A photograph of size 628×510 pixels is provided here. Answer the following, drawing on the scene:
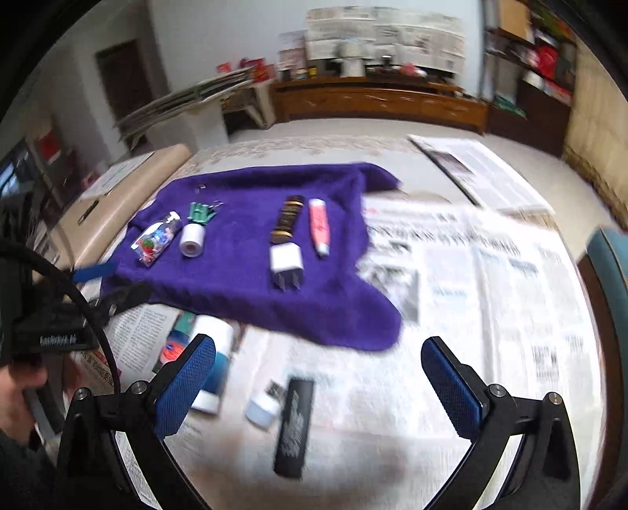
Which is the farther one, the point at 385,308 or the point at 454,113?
the point at 454,113

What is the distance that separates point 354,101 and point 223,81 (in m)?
1.04

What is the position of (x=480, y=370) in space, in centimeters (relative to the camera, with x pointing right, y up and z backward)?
(13.4, -8.5, -15.5)

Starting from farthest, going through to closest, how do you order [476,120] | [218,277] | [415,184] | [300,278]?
[476,120] → [415,184] → [218,277] → [300,278]

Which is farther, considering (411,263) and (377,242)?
(377,242)

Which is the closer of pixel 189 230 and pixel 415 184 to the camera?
pixel 189 230

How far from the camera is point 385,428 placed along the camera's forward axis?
0.472 ft

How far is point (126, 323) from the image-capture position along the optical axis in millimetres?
223

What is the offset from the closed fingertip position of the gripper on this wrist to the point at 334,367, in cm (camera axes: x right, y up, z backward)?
(1.2, -4.2, -5.0)

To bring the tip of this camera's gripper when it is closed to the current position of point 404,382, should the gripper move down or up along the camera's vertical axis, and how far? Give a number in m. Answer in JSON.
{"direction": "down", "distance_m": 0.052}

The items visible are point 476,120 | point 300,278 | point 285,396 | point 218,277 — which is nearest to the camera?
point 285,396

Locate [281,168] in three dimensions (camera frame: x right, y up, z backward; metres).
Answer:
(-0.052, 0.141, -0.319)

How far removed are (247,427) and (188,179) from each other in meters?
0.38

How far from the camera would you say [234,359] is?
0.19 meters

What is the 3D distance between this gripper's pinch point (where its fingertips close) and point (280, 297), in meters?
0.06

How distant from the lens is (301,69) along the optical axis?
154.4 centimetres

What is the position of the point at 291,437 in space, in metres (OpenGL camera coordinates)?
(-0.019, -0.118, -0.138)

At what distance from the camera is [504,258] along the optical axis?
0.715 feet

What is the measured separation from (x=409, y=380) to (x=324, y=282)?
0.12 meters

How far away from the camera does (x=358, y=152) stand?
1.327 ft

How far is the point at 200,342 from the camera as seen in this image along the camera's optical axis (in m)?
0.10

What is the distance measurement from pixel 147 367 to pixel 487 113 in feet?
7.79

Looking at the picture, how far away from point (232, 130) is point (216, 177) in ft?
6.84

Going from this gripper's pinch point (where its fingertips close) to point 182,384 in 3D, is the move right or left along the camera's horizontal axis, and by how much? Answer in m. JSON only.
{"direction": "left", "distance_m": 0.052}

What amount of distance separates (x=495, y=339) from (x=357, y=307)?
133 millimetres

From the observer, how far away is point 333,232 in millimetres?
266

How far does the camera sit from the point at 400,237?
10.20 inches
